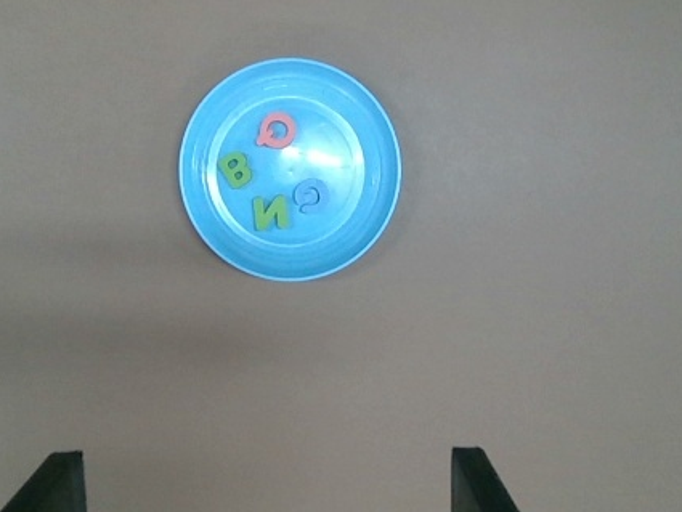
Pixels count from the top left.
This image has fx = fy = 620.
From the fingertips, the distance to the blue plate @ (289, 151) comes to 42.9cm.
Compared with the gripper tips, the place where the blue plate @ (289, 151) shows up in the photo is higher.
